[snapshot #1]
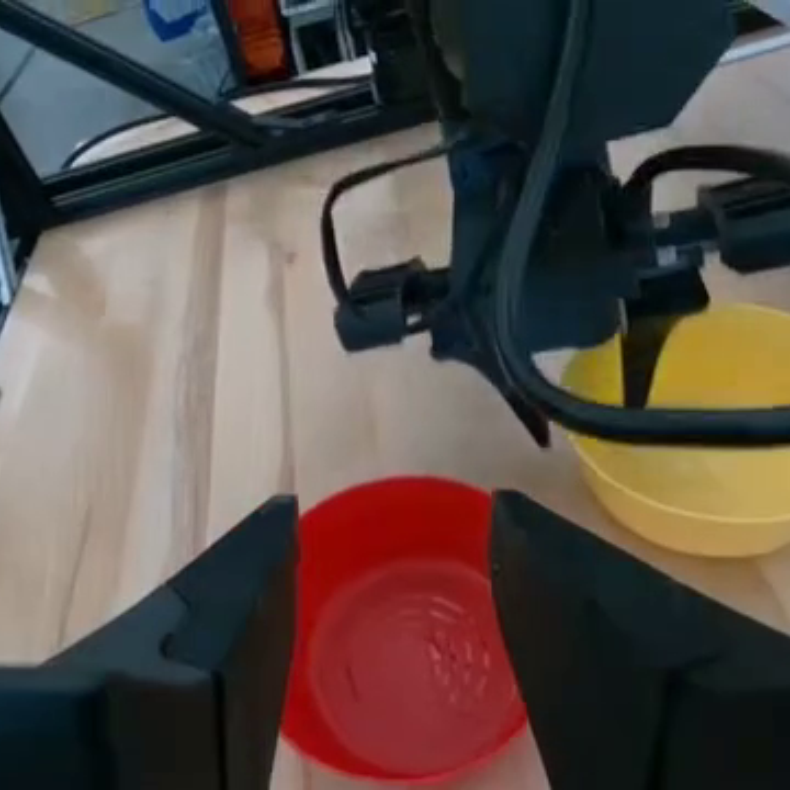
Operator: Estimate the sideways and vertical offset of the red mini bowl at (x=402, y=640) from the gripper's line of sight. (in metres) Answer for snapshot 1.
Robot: right: 0.024 m / down: 0.141 m
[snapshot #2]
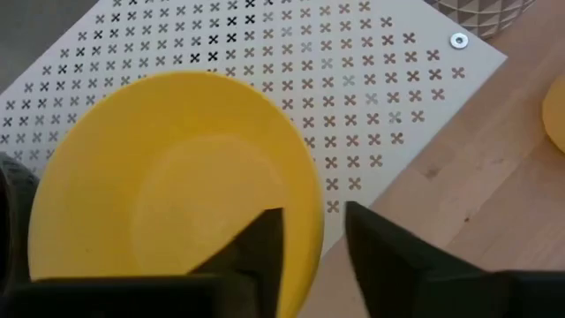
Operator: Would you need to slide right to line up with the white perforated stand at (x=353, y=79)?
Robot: yes
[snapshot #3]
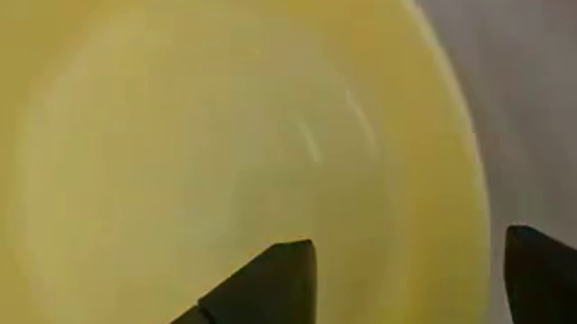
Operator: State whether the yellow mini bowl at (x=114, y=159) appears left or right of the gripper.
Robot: left
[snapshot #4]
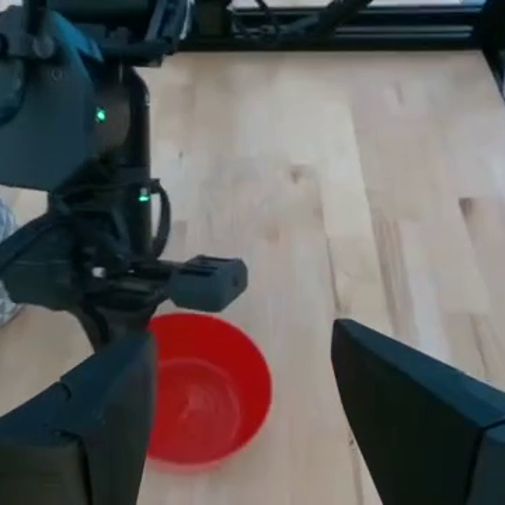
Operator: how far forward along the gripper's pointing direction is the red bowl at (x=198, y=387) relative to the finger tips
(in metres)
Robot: 0.215 m
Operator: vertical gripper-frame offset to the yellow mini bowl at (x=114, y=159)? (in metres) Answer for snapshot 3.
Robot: up: 0.009 m
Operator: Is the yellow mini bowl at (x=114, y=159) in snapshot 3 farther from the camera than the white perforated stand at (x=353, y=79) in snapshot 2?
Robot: no
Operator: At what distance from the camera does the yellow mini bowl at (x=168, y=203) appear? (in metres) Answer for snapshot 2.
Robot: 0.138 m
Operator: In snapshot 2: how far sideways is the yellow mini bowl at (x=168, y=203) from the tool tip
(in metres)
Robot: left: 0.067 m
